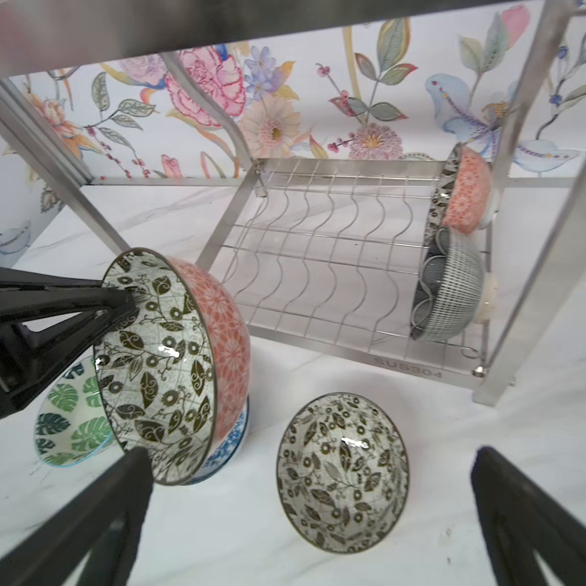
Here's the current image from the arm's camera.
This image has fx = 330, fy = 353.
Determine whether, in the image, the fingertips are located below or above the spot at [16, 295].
Below
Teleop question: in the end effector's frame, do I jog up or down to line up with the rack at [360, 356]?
down
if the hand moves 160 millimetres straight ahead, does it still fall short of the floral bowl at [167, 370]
No
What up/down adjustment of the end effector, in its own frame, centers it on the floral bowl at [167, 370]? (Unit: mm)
down: 65
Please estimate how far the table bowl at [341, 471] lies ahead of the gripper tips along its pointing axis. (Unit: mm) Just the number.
141
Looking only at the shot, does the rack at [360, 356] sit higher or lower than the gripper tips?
Higher
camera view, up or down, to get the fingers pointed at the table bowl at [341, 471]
down
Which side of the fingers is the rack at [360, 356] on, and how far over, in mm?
right: 56
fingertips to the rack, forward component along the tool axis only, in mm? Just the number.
207
